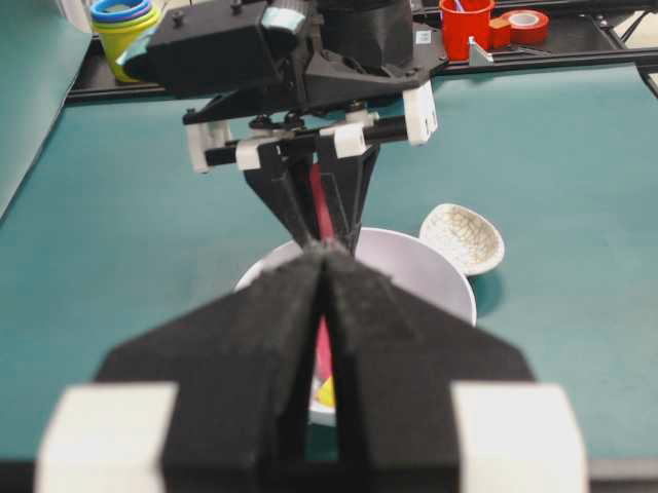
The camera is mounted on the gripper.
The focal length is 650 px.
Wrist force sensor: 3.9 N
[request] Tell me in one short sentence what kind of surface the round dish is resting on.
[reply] It rests on a flat teal-green tabletop.
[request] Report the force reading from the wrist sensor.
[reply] 3.9 N
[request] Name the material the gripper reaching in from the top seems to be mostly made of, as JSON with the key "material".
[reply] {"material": "plastic"}
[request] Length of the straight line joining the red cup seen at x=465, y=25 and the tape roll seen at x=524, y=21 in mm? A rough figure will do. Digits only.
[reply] 107
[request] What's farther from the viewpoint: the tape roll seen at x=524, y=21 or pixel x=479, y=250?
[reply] tape roll seen at x=524, y=21
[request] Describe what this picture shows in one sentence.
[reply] Seen past a blurry dark gripper in the foreground, a second black robotic gripper reaches over a pale bowl on a table, with a few colourful items along the back.
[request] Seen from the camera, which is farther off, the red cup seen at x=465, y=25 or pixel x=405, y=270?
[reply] red cup seen at x=465, y=25
